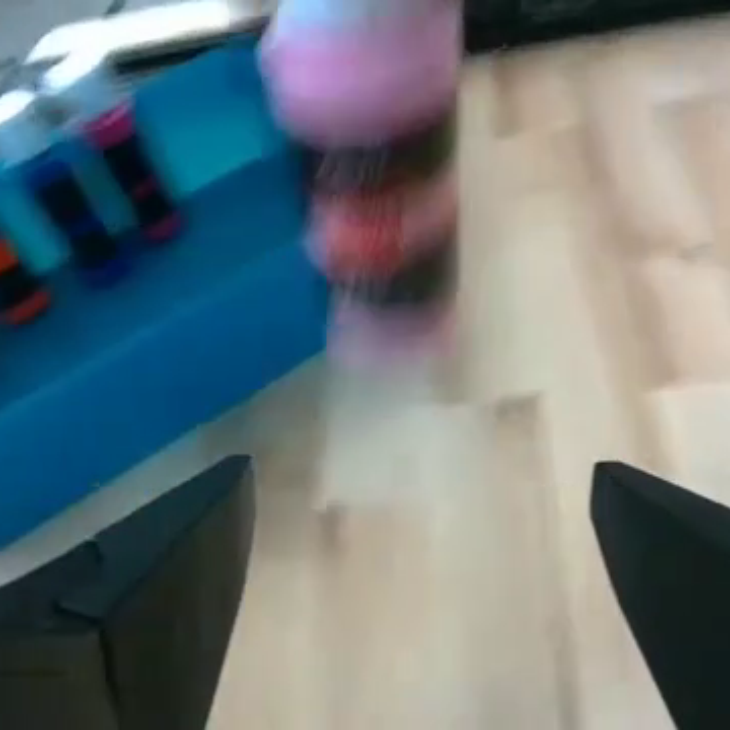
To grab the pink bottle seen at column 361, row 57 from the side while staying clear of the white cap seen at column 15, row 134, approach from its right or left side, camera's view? right
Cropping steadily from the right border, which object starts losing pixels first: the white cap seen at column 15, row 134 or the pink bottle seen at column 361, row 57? the pink bottle
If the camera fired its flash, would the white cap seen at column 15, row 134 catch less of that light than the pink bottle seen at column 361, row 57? yes
